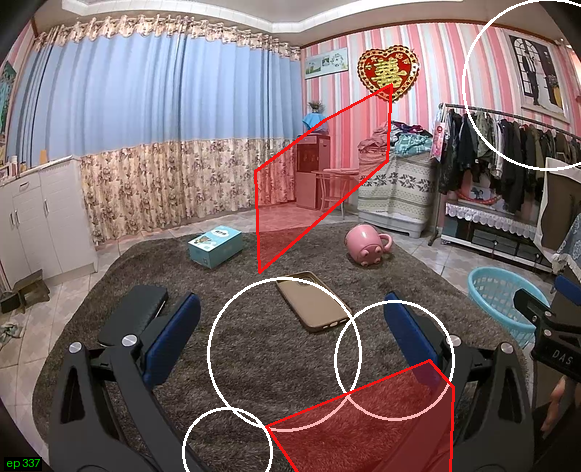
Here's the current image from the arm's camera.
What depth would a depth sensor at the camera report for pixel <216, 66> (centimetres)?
207 cm
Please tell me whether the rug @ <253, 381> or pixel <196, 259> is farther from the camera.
pixel <196, 259>
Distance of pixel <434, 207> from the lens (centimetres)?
201 cm
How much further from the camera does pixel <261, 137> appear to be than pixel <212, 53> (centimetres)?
84 cm
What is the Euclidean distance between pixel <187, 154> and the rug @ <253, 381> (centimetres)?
254 cm
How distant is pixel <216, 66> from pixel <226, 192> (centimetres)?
164 cm
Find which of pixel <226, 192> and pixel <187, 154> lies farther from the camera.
pixel <226, 192>
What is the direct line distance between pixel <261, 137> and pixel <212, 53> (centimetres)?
136 cm
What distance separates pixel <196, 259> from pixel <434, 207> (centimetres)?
233 cm
